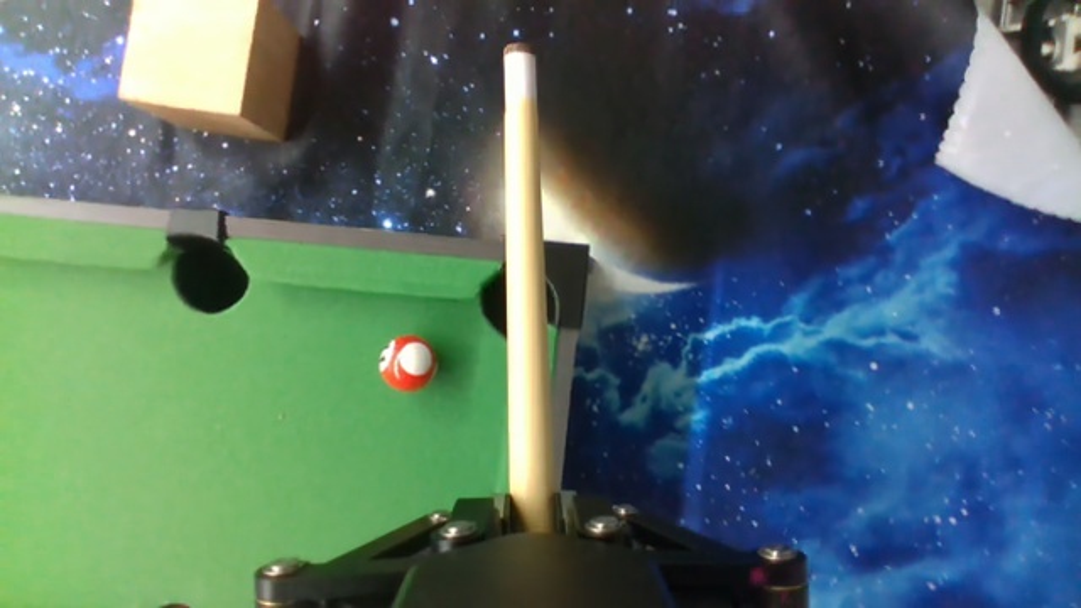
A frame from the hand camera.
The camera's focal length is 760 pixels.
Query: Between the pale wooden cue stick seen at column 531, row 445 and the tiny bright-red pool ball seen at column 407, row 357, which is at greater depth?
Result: The tiny bright-red pool ball, by depth.
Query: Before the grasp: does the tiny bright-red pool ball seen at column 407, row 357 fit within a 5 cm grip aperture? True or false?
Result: True.
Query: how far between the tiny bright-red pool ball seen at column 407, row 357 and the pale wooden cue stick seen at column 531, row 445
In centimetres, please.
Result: About 17.4 cm apart.
